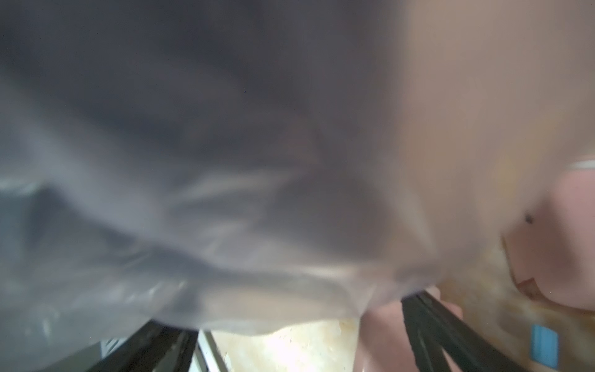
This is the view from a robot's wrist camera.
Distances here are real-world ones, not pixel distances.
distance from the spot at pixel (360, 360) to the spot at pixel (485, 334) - 97 mm
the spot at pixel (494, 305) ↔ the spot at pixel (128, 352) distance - 232 mm
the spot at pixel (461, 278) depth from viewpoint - 179 mm
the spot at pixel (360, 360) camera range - 177 mm
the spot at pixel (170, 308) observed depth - 82 mm
